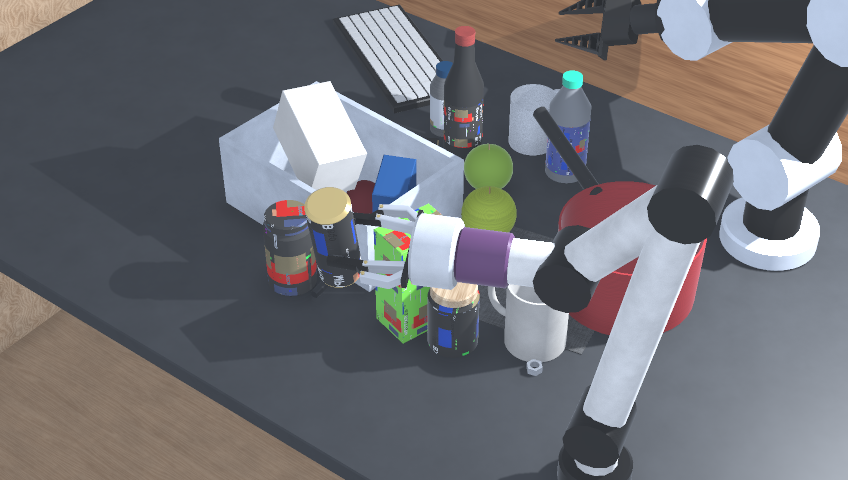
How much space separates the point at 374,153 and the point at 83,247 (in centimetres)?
45.3

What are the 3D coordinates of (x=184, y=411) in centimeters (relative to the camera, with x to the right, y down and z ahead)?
(-45.2, 32.3, 259.8)

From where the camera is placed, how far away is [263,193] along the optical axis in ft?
6.563

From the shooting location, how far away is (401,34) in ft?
7.945

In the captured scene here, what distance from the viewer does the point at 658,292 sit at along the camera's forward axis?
1.425 m

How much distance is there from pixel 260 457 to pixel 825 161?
116.6 cm

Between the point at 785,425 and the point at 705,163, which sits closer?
the point at 705,163

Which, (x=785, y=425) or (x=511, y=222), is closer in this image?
(x=785, y=425)

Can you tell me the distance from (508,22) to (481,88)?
0.409 m

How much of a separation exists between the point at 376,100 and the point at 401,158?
33.4 cm

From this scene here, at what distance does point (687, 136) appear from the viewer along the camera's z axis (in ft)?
7.273

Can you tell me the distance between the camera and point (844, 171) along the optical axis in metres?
2.179

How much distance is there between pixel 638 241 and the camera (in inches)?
55.76

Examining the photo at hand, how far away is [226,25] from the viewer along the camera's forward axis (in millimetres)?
2476

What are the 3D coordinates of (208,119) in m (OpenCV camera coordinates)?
(-0.353, -0.197, 2.255)

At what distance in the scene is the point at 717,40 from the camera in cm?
199.2

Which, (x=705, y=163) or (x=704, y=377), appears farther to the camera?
(x=704, y=377)

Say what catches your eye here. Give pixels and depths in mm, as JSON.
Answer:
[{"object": "bottle", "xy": [463, 97], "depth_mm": 2067}, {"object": "can", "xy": [332, 233], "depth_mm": 1553}]
